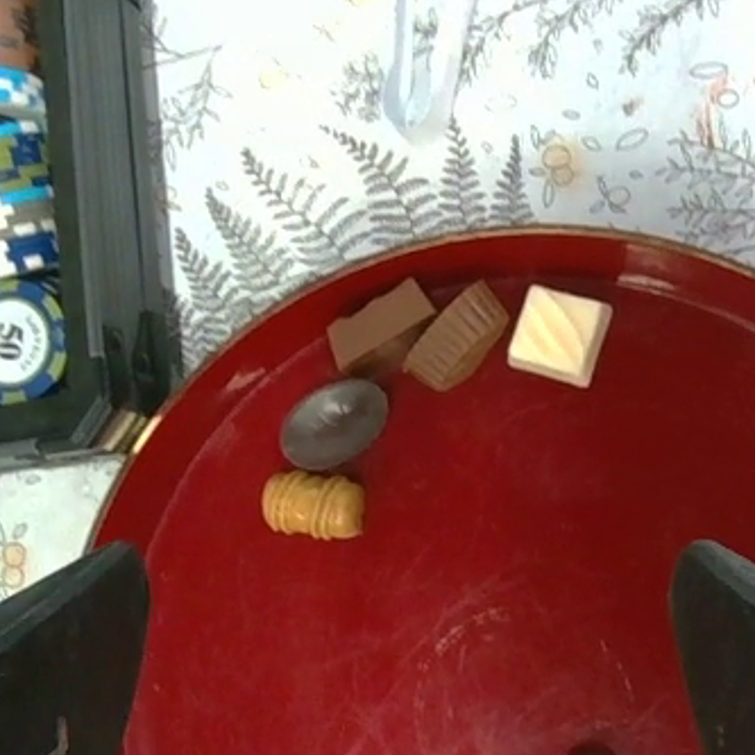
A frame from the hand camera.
To put the cream cube near [561, 320] at the image centre by turning the camera, should the camera turn left or right? -> right
Suppose two copies of the cream cube near [561, 320] slid sideways at the same speed in opposite directions. Which way, left or right, is the one that exits the photo last going? -> left
